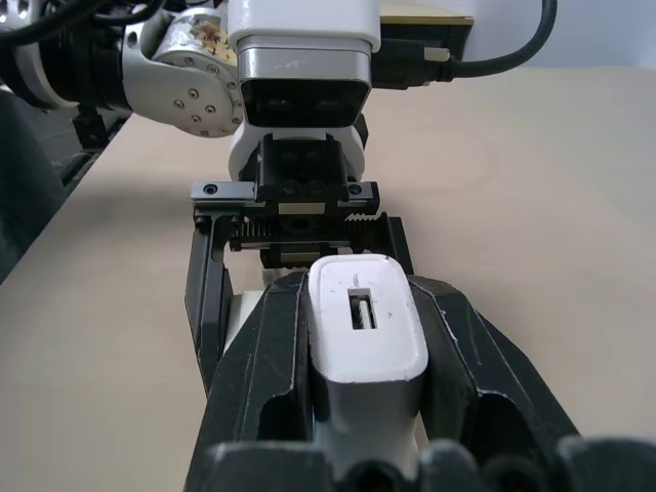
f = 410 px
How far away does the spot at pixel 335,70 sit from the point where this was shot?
11.8 cm

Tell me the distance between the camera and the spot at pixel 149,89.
21.8 cm

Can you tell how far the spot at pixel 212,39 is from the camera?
21.1 cm

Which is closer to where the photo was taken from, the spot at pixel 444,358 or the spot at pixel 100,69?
The spot at pixel 444,358

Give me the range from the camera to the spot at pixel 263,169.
15.6 cm

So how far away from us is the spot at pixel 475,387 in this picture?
6.0 cm

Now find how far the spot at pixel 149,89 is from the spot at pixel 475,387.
22.2 cm

